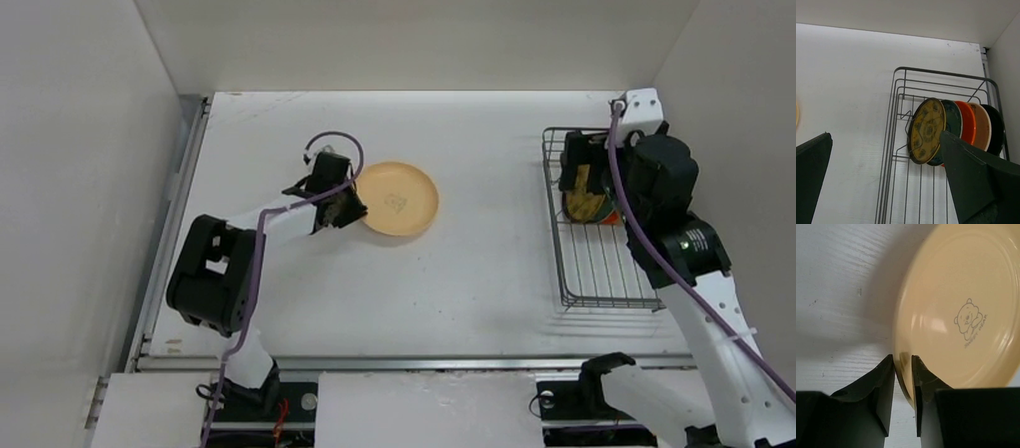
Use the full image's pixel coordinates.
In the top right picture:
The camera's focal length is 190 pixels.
Does the TCP fall short of the upright plates at (927, 131) after 20 cm along its heading? -> No.
The upright plates at (927, 131) are on the left or the right of the end effector? Answer in a sentence. -> In the photo, the upright plates at (927, 131) are found to the right of the gripper.
